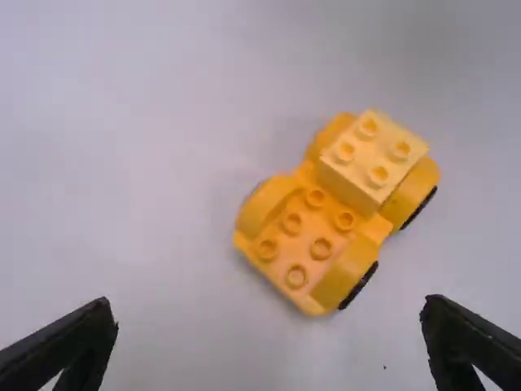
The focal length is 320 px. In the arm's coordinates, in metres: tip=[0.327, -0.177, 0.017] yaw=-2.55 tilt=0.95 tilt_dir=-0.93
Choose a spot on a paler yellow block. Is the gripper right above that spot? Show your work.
Paler yellow block: at (375, 155)
Spot straight below the gripper: (276, 332)
Error right in the image: about 0.045 m
Error up in the image: about 0.066 m
Image right, in the arm's axes = (cos(yaw), sin(yaw)) = (cos(-2.55), sin(-2.55)) = (-0.830, -0.558)
Image up, in the arm's axes = (-sin(yaw), cos(yaw)) = (0.558, -0.830)
Move = error right * image right + error up * image up = 0.045 * (-0.830, -0.558) + 0.066 * (0.558, -0.830) = (-0.001, -0.080) m
New position = tip + move = (0.327, -0.177) + (-0.001, -0.080) = (0.326, -0.257) m
Length of the move = sqrt((-0.001)^2 + (-0.080)^2) = 0.080 m
Lined up (within 0.02 m)? 0.080 >= 0.02, so no
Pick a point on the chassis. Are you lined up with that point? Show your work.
Chassis: at (298, 245)
Spot straight below the gripper: (276, 332)
Error right in the image: about 0.011 m
Error up in the image: about 0.032 m
Image right, in the arm's axes = (cos(yaw), sin(yaw)) = (cos(-2.55), sin(-2.55)) = (-0.830, -0.558)
Image up, in the arm's axes = (-sin(yaw), cos(yaw)) = (0.558, -0.830)
Move = error right * image right + error up * image up = 0.011 * (-0.830, -0.558) + 0.032 * (0.558, -0.830) = (0.009, -0.033) m
New position = tip + move = (0.327, -0.177) + (0.009, -0.033) = (0.336, -0.210) m
Length of the move = sqrt(0.009^2 + (-0.033)^2) = 0.034 m
Lined up (within 0.02 m)? 0.034 >= 0.02, so no
